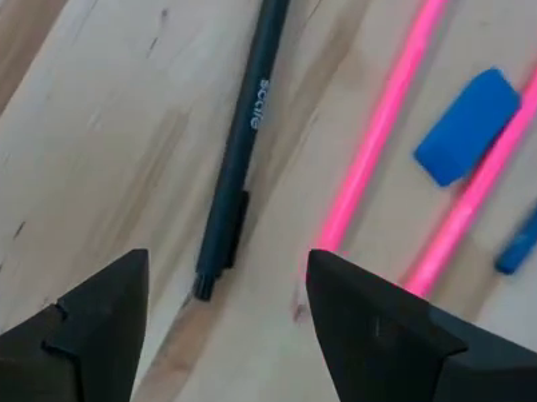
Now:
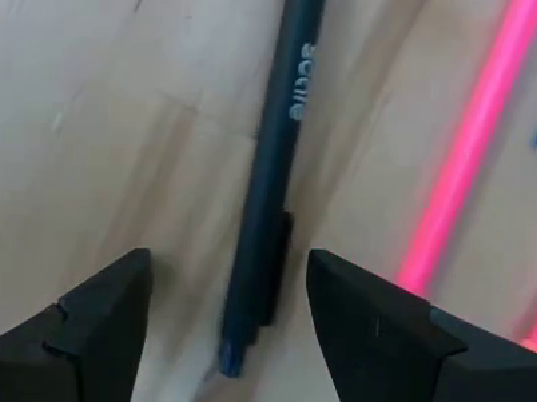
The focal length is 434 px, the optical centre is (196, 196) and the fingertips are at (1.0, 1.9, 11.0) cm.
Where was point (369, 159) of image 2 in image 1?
[301, 160]
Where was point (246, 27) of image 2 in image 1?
[223, 64]
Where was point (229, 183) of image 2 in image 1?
[206, 172]
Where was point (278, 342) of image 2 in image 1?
[237, 278]
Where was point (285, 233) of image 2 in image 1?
[243, 204]
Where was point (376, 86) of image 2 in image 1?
[308, 110]
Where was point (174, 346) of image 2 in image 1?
[163, 280]
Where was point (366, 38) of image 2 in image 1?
[303, 77]
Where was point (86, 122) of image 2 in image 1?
[112, 121]
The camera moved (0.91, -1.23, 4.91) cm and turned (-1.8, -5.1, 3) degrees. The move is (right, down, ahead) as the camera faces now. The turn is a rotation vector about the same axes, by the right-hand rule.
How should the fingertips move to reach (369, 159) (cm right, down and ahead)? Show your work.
Match in image 1: (301, 160)
Lens distortion: small
Corrected for the turn = (301, 160) rotated by (1.8, 5.1, -3) degrees = (341, 138)
Shift in x = 341 - 369 = -28 px
Pixels from centre = 341 - 196 = 145 px
Depth = (focal length * move right - pixels from centre * move ahead) / shift = (434 * 0.91 - 145 * 4.91) / (-28) = (394.94 - 711.95) / (-28) = -317.01 / (-28) = 11.3 cm
Right of the camera = (x - centre x) * depth / focal length = (369 - 196) * 11.3 / 434 = 4.5 cm
Down from the camera = (y - centre y) * depth / focal length = (159 - 196) * 11.3 / 434 = -1.0 cm
Offset = (right, down, depth) - fingertips = (4.5, -1.0, 11.3) - (1.0, 1.9, 11.0) = (3.5, -2.9, 0.3) cm
Between the fingers? no
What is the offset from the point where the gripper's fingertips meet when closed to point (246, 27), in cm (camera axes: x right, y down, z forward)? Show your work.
Match in image 1: (223, 64)
Lens distortion: small
Corrected for the turn = (223, 64) rotated by (1.8, 5.1, -3) degrees = (255, 45)
Shift in y = 45 - 27 = 18 px
Pixels from centre = 45 - 196 = -151 px
Depth = (focal length * move down - pixels from centre * move ahead) / shift = (434 * (-1.23) - (-151) * 4.91) / 18 = (-533.82 - (-741.41)) / 18 = 207.59 / 18 = 11.5 cm
Right of the camera = (x - centre x) * depth / focal length = (246 - 196) * 11.5 / 434 = 1.3 cm
Down from the camera = (y - centre y) * depth / focal length = (27 - 196) * 11.5 / 434 = -4.5 cm
Offset = (right, down, depth) - fingertips = (1.3, -4.5, 11.5) - (1.0, 1.9, 11.0) = (0.3, -6.4, 0.5) cm
Between the fingers? no
